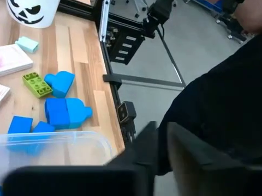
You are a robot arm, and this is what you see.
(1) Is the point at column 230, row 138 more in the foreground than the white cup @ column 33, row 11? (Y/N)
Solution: N
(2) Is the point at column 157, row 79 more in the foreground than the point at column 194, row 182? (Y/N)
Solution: N
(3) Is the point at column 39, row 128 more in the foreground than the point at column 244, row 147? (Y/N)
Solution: Y
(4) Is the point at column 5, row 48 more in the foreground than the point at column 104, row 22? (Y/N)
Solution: Y
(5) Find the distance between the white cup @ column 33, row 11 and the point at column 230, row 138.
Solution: Straight line: 71.7 cm.
